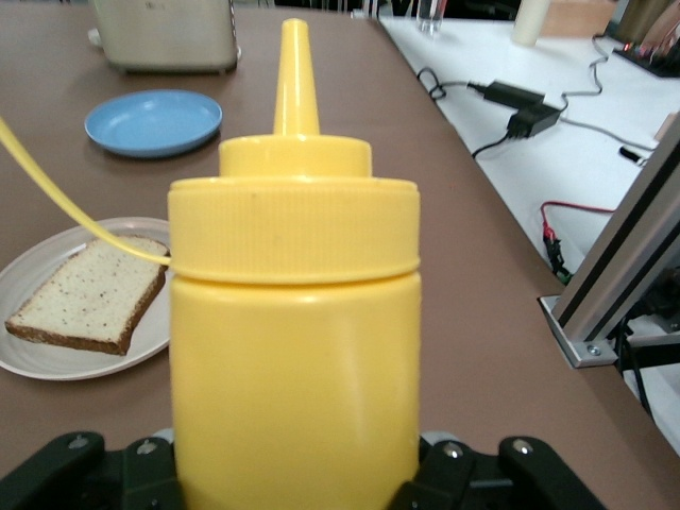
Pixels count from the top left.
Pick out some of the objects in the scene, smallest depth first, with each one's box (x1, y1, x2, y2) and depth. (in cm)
1. bread slice: [5, 236, 168, 356]; 37.8 cm
2. white plate: [0, 218, 172, 380]; 38.9 cm
3. blue plate: [85, 90, 222, 158]; 65.5 cm
4. black power adapter: [507, 103, 560, 138]; 71.5 cm
5. black power adapter: [469, 81, 544, 109]; 81.7 cm

